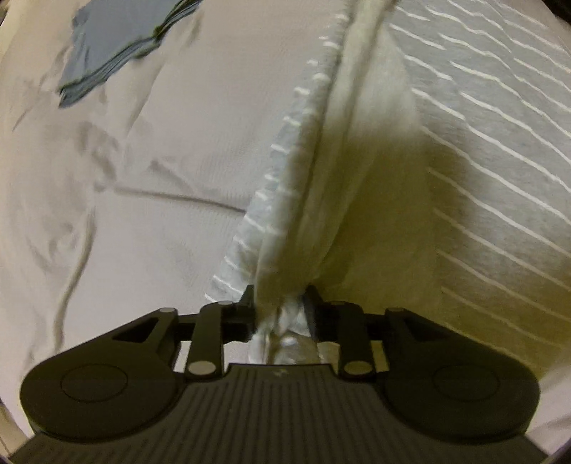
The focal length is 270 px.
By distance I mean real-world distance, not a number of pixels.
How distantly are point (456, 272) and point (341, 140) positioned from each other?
9.9cm

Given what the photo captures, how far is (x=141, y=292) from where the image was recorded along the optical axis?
20.3 centimetres

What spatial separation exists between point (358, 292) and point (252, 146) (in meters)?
0.11

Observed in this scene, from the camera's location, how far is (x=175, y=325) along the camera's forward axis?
0.278ft

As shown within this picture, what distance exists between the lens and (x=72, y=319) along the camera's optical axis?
0.24 m

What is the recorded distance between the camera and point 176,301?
7.47 inches

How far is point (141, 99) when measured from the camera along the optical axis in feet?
0.69

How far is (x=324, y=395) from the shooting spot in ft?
0.17

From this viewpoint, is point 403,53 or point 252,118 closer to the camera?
point 403,53

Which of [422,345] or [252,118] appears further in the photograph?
[252,118]

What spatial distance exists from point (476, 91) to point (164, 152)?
232 mm

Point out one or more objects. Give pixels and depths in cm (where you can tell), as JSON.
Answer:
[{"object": "pale rumpled bedcover", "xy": [161, 178], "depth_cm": 19.8}, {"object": "folded blue garment", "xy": [118, 50]}]

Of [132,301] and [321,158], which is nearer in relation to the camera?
[321,158]

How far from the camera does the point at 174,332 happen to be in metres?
0.08

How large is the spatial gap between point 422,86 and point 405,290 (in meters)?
0.12

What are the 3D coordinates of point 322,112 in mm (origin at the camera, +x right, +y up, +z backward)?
(23, 66, -135)

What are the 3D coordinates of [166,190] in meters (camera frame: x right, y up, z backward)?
(-0.089, 0.033, -0.196)

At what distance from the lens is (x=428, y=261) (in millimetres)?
132
